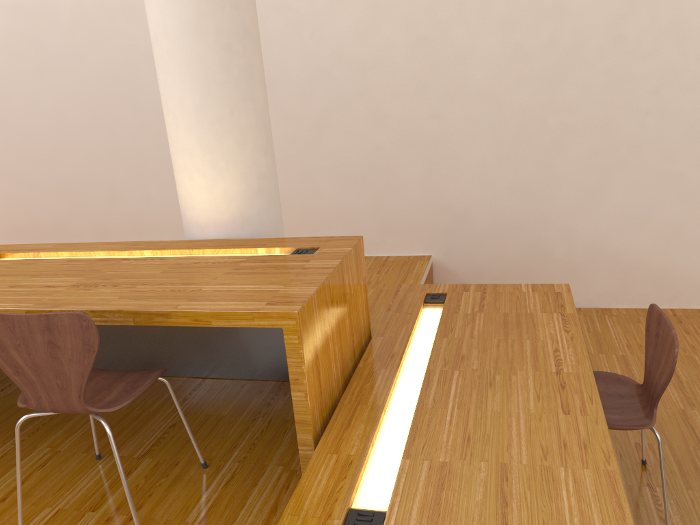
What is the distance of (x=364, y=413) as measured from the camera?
5.85 ft

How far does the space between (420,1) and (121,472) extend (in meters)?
3.10

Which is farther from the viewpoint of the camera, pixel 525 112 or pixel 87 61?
pixel 87 61

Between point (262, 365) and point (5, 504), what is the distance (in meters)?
1.00

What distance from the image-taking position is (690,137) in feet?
11.5

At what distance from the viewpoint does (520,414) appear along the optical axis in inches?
67.1

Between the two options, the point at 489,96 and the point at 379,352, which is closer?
the point at 379,352

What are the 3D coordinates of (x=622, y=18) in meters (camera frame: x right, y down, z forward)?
(1.53, -1.37, 3.40)

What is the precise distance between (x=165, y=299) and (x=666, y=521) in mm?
1760

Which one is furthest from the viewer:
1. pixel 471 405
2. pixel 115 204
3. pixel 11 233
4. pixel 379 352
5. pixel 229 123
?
pixel 11 233

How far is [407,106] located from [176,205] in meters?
1.84

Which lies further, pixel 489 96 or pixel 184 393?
pixel 489 96

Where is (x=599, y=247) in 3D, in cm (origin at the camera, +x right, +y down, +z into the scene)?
(157, -10, 380)

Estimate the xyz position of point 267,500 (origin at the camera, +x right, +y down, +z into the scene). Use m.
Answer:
(-0.24, 0.71, 1.80)

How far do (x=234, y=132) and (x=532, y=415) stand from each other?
1494 millimetres

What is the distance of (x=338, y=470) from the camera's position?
1533mm

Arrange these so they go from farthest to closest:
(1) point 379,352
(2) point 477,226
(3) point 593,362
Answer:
(2) point 477,226 > (3) point 593,362 > (1) point 379,352

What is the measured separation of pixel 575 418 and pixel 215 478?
1111 mm

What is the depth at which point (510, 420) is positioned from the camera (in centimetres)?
168

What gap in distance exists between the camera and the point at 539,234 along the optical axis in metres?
3.87

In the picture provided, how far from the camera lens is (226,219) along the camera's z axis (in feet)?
7.99

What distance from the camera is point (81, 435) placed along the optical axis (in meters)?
2.25

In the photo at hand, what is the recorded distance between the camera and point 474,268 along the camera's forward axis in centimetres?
404
